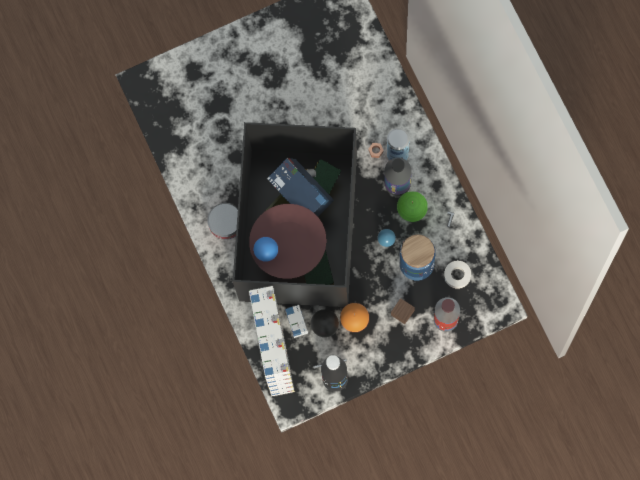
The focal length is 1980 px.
depth reading for the ball at pixel 324,323	4.64 m
the surface at 367,85 camera range	4.85 m
the surface at 457,380 z distance from camera	5.59 m
